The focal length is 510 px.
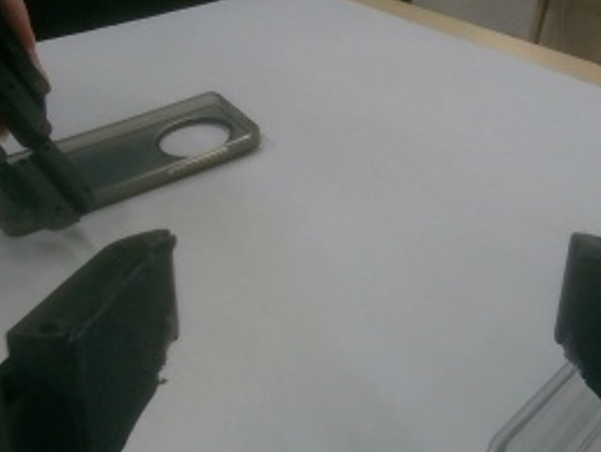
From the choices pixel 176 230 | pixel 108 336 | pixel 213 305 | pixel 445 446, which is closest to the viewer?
pixel 108 336

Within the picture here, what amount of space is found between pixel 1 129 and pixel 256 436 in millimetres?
206

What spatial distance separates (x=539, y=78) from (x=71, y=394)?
0.452m

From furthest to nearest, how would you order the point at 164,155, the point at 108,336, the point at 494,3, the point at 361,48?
1. the point at 494,3
2. the point at 361,48
3. the point at 164,155
4. the point at 108,336

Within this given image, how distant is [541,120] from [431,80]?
0.099 metres

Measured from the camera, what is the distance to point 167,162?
0.335 meters

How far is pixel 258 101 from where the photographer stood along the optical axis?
1.331ft

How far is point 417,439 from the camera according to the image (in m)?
0.187

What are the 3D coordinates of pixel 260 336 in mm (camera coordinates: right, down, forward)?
(-17, 49, 227)

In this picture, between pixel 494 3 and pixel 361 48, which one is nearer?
pixel 361 48

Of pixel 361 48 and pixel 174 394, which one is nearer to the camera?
pixel 174 394

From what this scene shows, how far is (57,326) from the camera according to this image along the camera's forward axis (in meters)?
0.065

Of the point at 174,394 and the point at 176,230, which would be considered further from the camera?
the point at 176,230

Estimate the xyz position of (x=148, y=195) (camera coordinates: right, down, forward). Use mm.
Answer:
(-92, -19, 313)

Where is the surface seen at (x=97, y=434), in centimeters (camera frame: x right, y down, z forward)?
(-2.7, 2.8, 6.8)

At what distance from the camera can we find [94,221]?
296mm

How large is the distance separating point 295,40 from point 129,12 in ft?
2.068

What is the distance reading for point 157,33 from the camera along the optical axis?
52.4 centimetres

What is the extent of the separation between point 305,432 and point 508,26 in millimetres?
2227

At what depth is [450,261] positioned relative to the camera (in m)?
0.259

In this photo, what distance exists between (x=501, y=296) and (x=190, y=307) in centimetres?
14.8

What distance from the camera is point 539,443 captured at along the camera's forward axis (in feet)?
0.601

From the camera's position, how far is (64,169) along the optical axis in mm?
269
